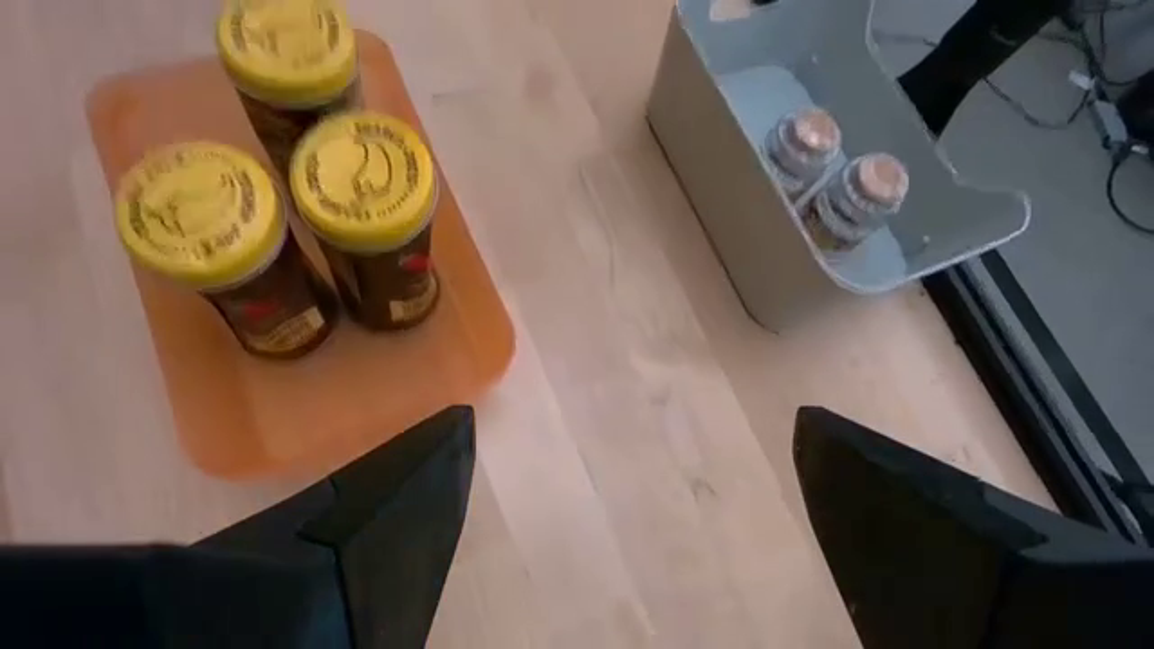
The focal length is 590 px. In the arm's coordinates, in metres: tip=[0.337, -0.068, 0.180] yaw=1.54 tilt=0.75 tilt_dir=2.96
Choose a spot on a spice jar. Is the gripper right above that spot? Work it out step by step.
Spice jar: at (202, 226)
Going straight down, the gripper lands at: (548, 511)
Offset right in the image ≈ -0.123 m
Offset up in the image ≈ 0.076 m
Image right, in the arm's axes = (cos(yaw), sin(yaw)) = (cos(1.54), sin(1.54)) = (0.031, 1.000)
Image up, in the arm's axes = (-sin(yaw), cos(yaw)) = (-1.000, 0.031)
Move = offset right * image right + offset up * image up = -0.123 * (0.031, 1.000) + 0.076 * (-1.000, 0.031) = (-0.080, -0.121) m
Goal = tip + move = (0.337, -0.068) + (-0.080, -0.121) = (0.257, -0.189) m
Distance to move = sqrt((-0.080)^2 + (-0.121)^2) = 0.145 m
Lined up (within 0.02 m)? 0.145 >= 0.02, so no
